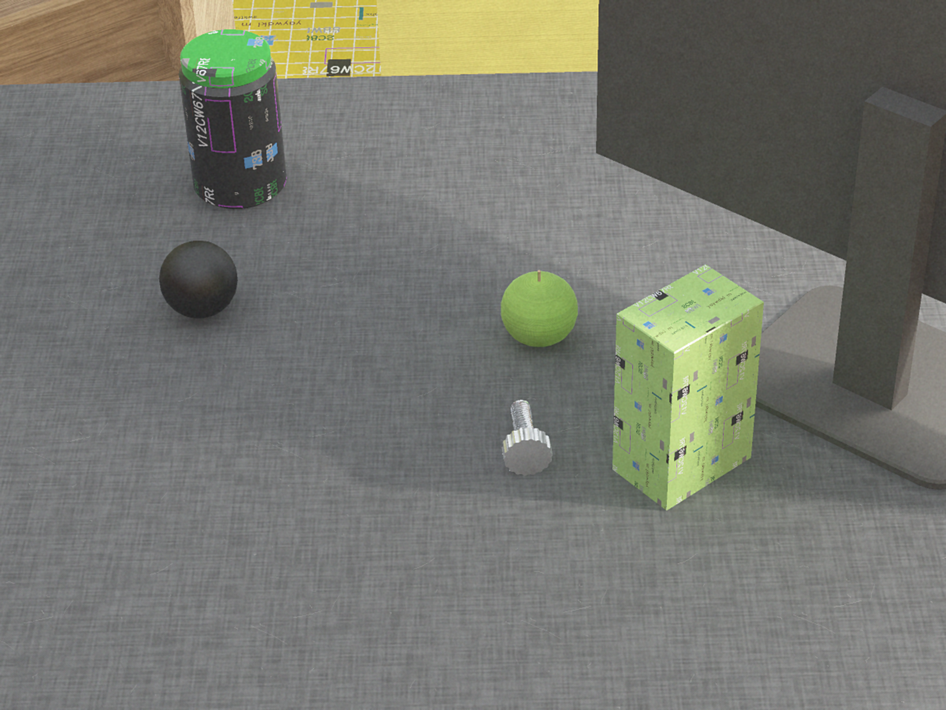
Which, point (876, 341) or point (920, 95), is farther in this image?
point (876, 341)

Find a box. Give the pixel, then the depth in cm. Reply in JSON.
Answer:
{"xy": [686, 385], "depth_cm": 152.8}

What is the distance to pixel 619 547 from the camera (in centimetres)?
156.8

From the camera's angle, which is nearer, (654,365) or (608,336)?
(654,365)

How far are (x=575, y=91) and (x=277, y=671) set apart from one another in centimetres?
79.2

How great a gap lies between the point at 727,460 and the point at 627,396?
10.7cm

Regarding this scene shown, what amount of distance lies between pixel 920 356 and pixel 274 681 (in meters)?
0.61

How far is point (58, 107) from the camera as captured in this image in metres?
2.06

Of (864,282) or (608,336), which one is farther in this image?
(608,336)

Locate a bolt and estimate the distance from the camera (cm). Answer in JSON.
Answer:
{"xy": [526, 443], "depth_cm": 161.0}

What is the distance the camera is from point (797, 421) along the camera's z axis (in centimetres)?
166.2

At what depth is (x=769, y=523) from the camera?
1584 mm

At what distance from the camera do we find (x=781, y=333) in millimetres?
1744

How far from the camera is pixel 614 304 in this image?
70.65 inches

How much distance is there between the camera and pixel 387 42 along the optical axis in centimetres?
329.2

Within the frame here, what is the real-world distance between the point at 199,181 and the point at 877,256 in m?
0.65

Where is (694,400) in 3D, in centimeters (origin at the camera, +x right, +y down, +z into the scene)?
(16.5, 3.4, 154.5)

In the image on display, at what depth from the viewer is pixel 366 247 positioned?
6.125 ft

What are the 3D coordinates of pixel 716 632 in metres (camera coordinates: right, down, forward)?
(0.175, 0.200, 1.500)
